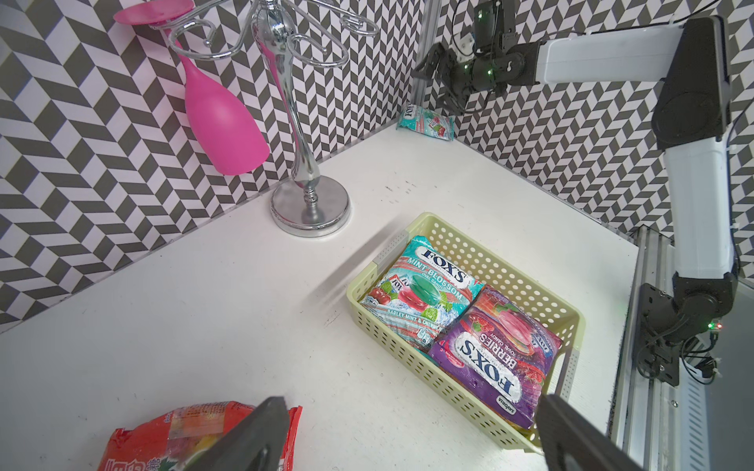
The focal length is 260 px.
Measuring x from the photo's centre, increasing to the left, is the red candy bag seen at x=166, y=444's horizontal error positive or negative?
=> positive
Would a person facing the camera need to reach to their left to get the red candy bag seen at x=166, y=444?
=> no
